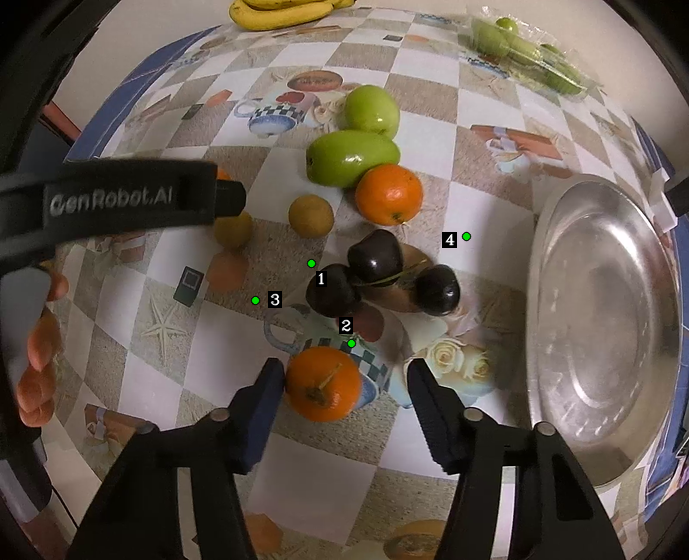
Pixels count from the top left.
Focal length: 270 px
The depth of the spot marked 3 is 15.3 cm.
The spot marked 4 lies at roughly 15.0 cm from the camera.
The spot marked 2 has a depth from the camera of 14.3 cm.
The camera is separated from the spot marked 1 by 15.5 cm.
